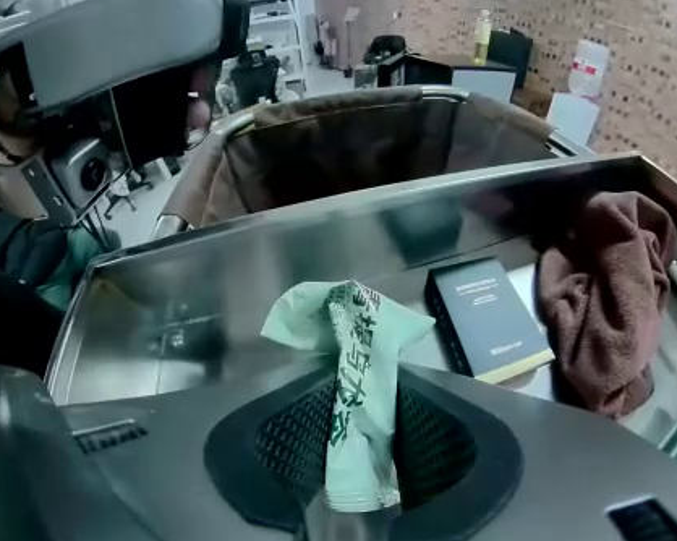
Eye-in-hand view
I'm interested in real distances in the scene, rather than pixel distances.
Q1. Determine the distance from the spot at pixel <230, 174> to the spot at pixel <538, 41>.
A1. Approx. 3.811 m

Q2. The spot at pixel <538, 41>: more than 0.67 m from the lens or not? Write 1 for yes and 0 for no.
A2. 1

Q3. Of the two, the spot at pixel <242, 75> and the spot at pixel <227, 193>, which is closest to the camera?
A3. The spot at pixel <227, 193>

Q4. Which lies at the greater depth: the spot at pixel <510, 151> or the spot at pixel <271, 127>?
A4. The spot at pixel <271, 127>

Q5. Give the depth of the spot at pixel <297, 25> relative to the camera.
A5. Approx. 3.299 m

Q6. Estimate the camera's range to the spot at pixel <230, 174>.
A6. Approx. 0.370 m

